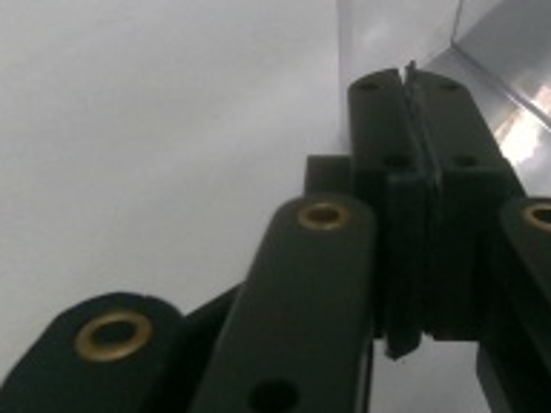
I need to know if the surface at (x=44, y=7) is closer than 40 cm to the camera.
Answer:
Yes
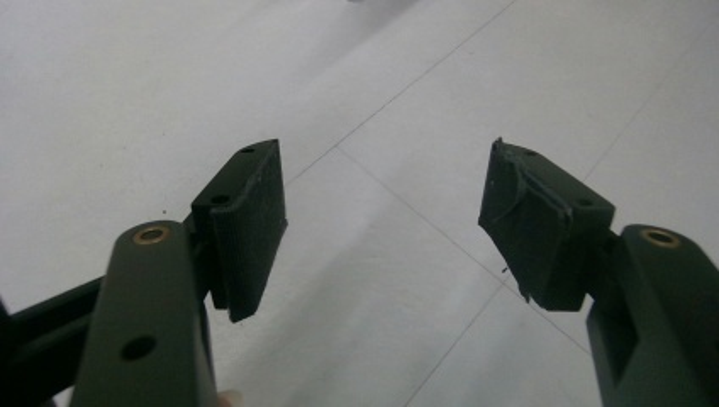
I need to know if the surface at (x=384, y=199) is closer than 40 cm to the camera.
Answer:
Yes
